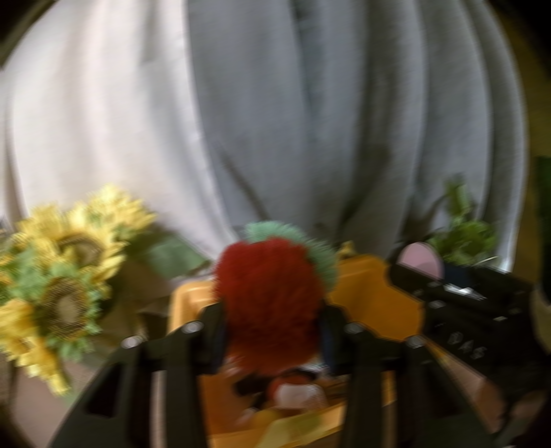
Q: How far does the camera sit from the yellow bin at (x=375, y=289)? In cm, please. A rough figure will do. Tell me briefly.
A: Estimated at 28 cm.
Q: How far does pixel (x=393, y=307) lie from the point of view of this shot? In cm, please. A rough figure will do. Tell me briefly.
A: About 24 cm from the camera.
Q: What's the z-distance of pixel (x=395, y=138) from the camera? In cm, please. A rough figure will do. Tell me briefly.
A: Depth: 23 cm.
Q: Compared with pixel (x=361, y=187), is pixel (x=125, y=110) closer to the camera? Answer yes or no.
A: yes
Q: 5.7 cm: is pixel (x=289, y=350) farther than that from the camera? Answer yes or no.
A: yes
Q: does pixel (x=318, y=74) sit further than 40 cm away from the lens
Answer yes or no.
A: no
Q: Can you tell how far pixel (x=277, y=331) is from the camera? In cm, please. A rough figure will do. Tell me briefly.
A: Depth: 9 cm.
